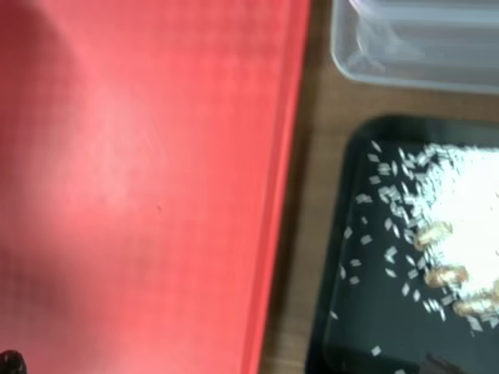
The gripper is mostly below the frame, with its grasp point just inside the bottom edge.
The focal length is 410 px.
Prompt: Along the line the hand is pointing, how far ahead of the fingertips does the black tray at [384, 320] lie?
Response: 155 mm

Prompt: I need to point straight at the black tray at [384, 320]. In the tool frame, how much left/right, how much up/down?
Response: right 111 mm, down 105 mm

